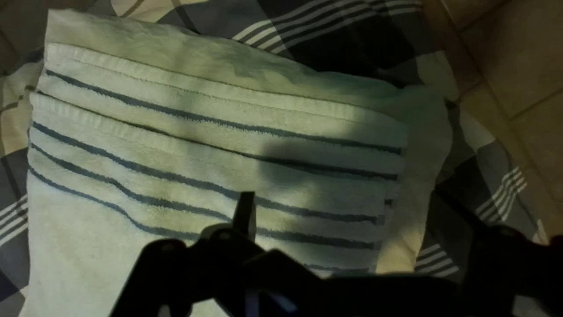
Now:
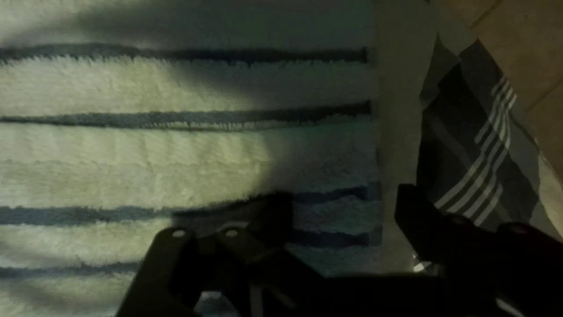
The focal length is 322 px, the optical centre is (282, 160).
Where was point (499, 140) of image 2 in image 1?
[498, 213]
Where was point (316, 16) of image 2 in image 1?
[379, 134]
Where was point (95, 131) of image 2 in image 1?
[274, 167]
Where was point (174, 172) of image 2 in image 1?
[302, 191]
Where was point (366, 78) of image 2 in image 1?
[399, 166]
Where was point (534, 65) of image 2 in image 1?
out of view
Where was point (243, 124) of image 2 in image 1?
[335, 176]
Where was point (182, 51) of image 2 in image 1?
[317, 141]
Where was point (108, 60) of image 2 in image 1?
[287, 139]
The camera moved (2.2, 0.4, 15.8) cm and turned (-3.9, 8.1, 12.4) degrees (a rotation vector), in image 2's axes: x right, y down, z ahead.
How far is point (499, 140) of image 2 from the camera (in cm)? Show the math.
In image 1: (498, 213)
Lens distortion: small
With the camera's turn undone = (498, 213) rotated by (3.9, -8.1, -12.4) degrees = (440, 149)
Disparity in x = 440 - 499 = -59 px
Pixels from centre = 440 - 282 = 158 px
Depth = (focal length * move right - pixels from centre * move ahead) / disparity = (322 * 2.2 - 158 * 15.8) / (-59) = (708.4 - 2496.4) / (-59) = -1788 / (-59) = 30.3 cm
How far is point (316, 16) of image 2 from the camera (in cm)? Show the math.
In image 1: (379, 134)
Lens distortion: small
With the camera's turn undone = (379, 134) rotated by (3.9, -8.1, -12.4) degrees = (322, 98)
Disparity in y = 98 - 16 = 82 px
Pixels from centre = 98 - 160 = -62 px
Depth = (focal length * move down - pixels from centre * move ahead) / disparity = (322 * 0.4 - (-62) * 15.8) / 82 = (128.8 - (-979.6)) / 82 = 1108.4 / 82 = 13.5 cm
